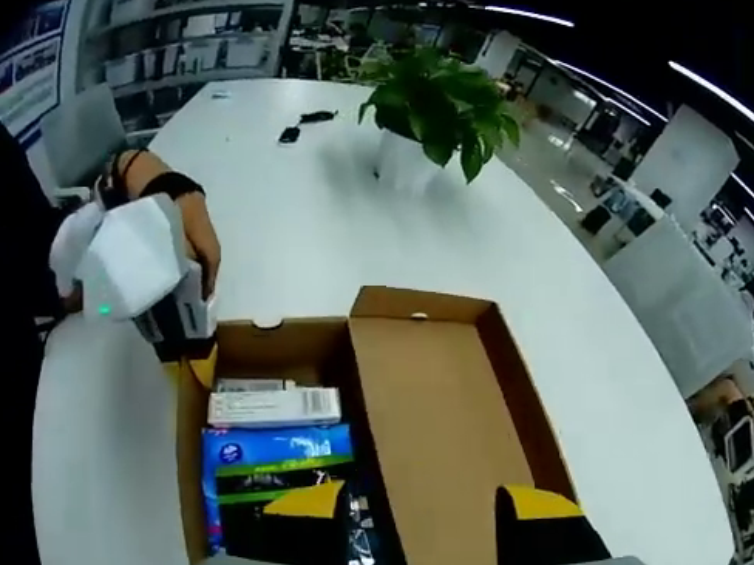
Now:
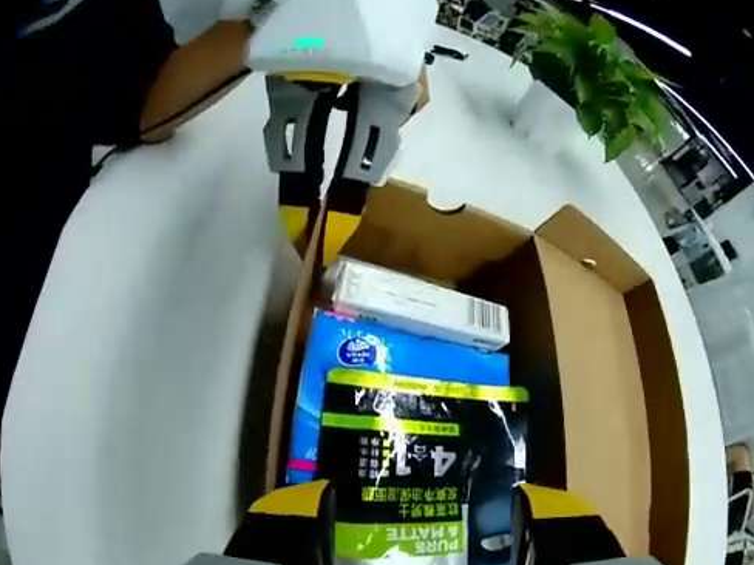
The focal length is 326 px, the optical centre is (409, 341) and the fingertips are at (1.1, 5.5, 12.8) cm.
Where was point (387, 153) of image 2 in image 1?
[201, 317]
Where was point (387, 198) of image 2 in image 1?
[226, 333]
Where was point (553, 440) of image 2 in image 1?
[379, 485]
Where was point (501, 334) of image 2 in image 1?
[331, 411]
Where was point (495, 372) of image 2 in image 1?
[331, 443]
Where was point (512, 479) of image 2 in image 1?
[357, 518]
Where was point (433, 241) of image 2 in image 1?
[279, 345]
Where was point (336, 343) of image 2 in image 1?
[216, 451]
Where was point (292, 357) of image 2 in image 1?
[193, 466]
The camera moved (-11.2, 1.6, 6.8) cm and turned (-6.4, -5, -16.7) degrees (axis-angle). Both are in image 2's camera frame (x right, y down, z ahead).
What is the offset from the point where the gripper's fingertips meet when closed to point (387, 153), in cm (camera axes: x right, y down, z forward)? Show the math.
In image 1: (201, 317)
Lens distortion: too large to triangulate
Estimated depth ≈ 15.5 cm
Right of the camera ≈ -1.2 cm
Down from the camera ≈ -10.2 cm
Offset = (right, down, depth) − fingertips = (-1.2, -10.2, 15.5) − (1.1, 5.5, 12.8) = (-2.3, -15.7, 2.7) cm
Between the fingers? no
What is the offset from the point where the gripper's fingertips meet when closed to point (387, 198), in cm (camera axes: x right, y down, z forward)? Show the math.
In image 1: (226, 333)
Lens distortion: too large to triangulate
Estimated depth ≈ 20.3 cm
Right of the camera ≈ -1.5 cm
Down from the camera ≈ -9.6 cm
Offset = (right, down, depth) − fingertips = (-1.5, -9.6, 20.3) − (1.1, 5.5, 12.8) = (-2.6, -15.1, 7.5) cm
Between the fingers? no
